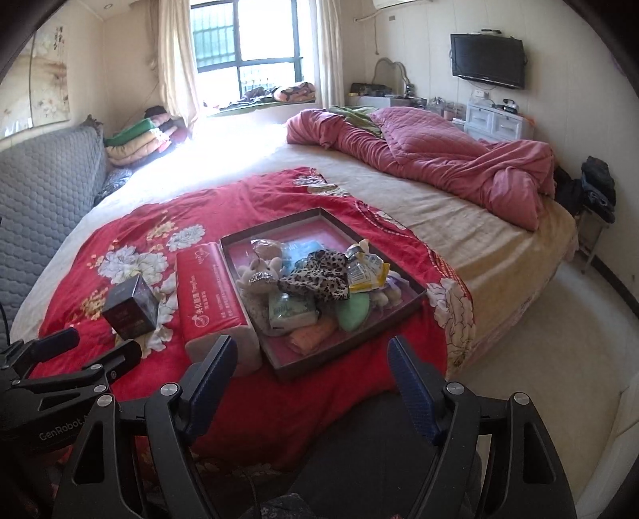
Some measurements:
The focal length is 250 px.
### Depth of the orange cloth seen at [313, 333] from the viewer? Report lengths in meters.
0.288 meters

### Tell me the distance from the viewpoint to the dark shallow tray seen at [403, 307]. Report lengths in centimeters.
30.0 centimeters

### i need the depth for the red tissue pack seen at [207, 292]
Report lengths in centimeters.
26.7 centimeters

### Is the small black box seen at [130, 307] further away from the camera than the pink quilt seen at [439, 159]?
no

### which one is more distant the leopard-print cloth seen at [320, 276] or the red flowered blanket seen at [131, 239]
the red flowered blanket

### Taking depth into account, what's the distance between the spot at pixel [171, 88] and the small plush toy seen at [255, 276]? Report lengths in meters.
2.859 meters

